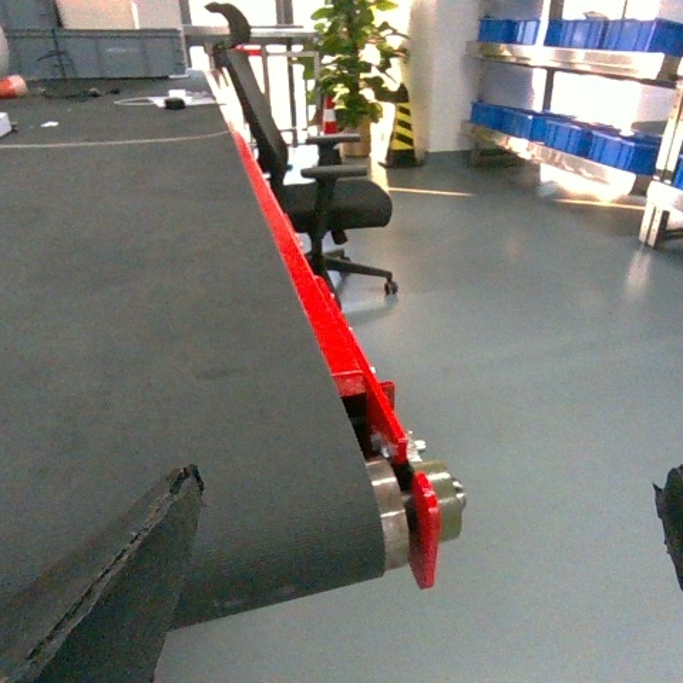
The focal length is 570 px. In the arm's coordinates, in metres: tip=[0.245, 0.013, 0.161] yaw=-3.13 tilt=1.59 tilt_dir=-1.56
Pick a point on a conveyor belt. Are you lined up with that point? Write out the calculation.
Conveyor belt: at (416, 520)
Where the gripper would land if lowered vertically: below the image
Gap right in the image: about 0.018 m
Gap up in the image: about 0.232 m
Image right, in the arm's axes = (cos(yaw), sin(yaw)) = (cos(-3.13), sin(-3.13)) = (-1.000, -0.012)
Image up, in the arm's axes = (-sin(yaw), cos(yaw)) = (0.012, -1.000)
Move = gap right * image right + gap up * image up = 0.018 * (-1.000, -0.012) + 0.232 * (0.012, -1.000) = (-0.015, -0.232) m
Goal = tip + move = (0.245, 0.013) + (-0.015, -0.232) = (0.230, -0.219) m
Distance to move = sqrt((-0.015)^2 + (-0.232)^2) = 0.232 m
Lined up (within 0.02 m)? 0.232 >= 0.02, so no
